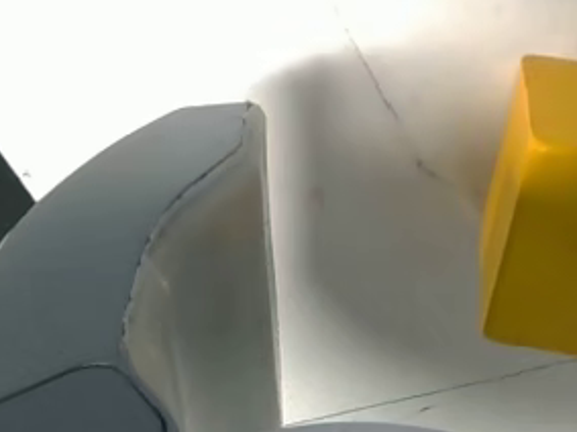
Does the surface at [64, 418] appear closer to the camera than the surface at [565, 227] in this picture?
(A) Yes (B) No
(A) Yes
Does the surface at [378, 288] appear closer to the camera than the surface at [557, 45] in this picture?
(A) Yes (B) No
(B) No
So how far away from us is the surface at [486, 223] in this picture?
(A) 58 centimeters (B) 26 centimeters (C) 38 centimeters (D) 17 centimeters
(D) 17 centimeters
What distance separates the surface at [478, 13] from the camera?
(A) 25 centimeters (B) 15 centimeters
(B) 15 centimeters
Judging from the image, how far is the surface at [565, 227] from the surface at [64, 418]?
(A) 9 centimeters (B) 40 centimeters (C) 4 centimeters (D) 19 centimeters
(A) 9 centimeters
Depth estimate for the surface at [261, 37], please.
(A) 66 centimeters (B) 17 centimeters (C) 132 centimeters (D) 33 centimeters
(B) 17 centimeters
